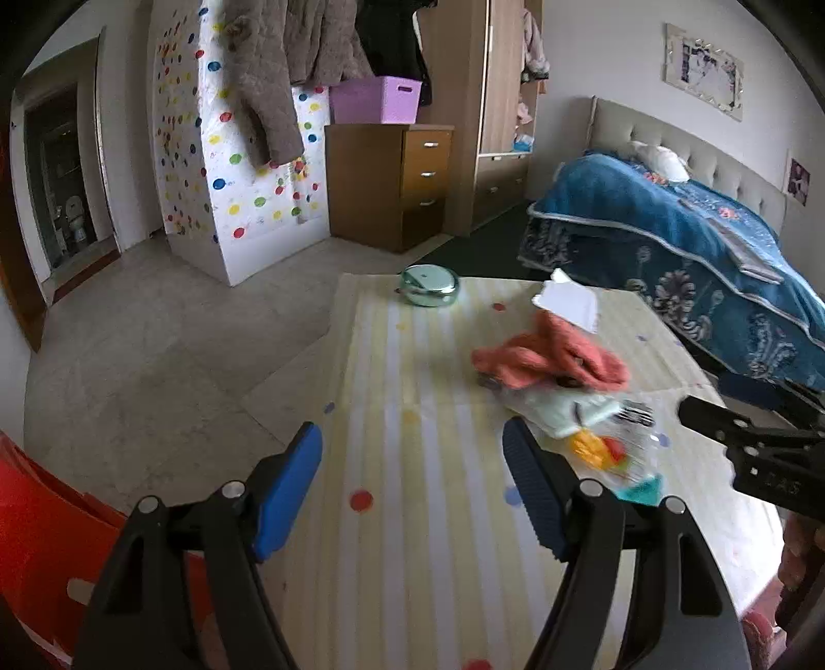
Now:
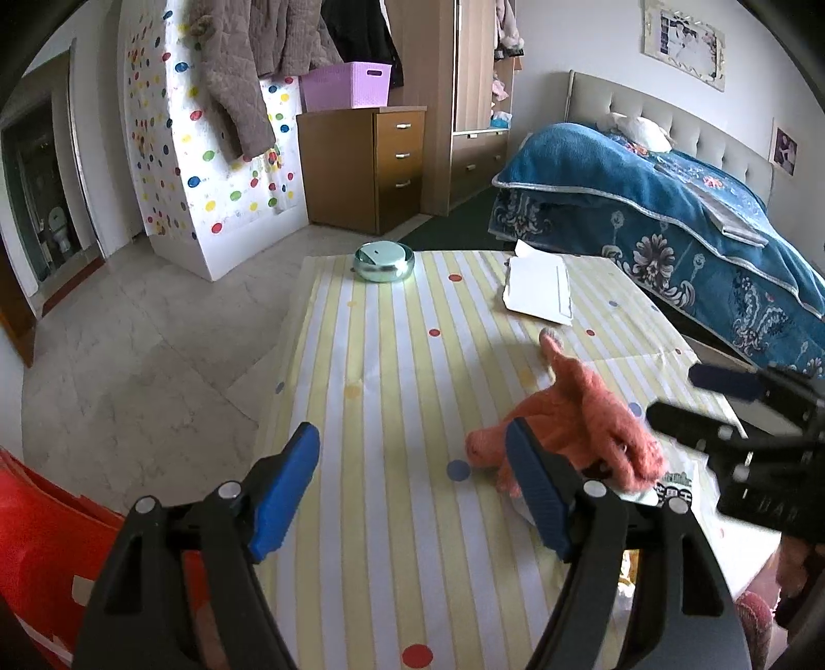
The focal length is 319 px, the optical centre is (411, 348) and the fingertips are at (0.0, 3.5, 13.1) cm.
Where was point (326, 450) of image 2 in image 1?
[387, 473]
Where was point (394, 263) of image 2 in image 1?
[442, 288]
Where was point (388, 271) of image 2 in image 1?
[435, 296]
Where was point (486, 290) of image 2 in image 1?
[527, 321]
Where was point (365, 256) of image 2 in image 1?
[412, 279]
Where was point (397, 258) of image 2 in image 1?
[445, 283]
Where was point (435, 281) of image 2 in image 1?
[480, 309]
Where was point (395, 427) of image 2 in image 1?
[454, 455]
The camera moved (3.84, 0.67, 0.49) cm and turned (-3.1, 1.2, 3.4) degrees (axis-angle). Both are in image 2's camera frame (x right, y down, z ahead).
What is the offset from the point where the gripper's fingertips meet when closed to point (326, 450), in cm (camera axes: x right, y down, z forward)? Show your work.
Match in image 1: (387, 473)
Lens distortion: small
Without the rotation = (387, 473) rotated by (3.1, -1.2, -3.4) degrees = (388, 455)
Parallax in x = 388 - 326 = 62 px
Pixels from centre = 388 - 411 = -23 px
Depth = (focal length · move right - pixels from centre · move ahead) / parallax = (319 · 3.84 - (-23) · 0.49) / 62 = (1224.96 - (-11.27)) / 62 = 1236.23 / 62 = 19.9 cm
Right of the camera ≈ -5.7 cm
Down from the camera ≈ 6.8 cm
From the fingertips = (right, down, depth) - fingertips = (-5.7, 6.8, 19.9) - (0.0, 3.5, 13.1) = (-5.7, 3.3, 6.8) cm
Is that point where the fingertips would close? no
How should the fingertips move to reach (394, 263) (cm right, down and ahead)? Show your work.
Match in image 1: (442, 288)
Lens distortion: small
Without the rotation = (442, 288) rotated by (3.1, -1.2, -3.4) degrees = (431, 268)
Parallax in x = 431 - 394 = 37 px
Pixels from centre = 431 - 411 = 20 px
Depth = (focal length · move right - pixels from centre · move ahead) / parallax = (319 · 3.84 - 20 · 0.49) / 37 = (1224.96 - 9.8) / 37 = 1215.16 / 37 = 32.8 cm
Right of the camera ≈ -1.8 cm
Down from the camera ≈ -8.9 cm
From the fingertips = (right, down, depth) - fingertips = (-1.8, -8.9, 32.8) - (0.0, 3.5, 13.1) = (-1.8, -12.4, 19.7) cm
Is that point where the fingertips would close? no
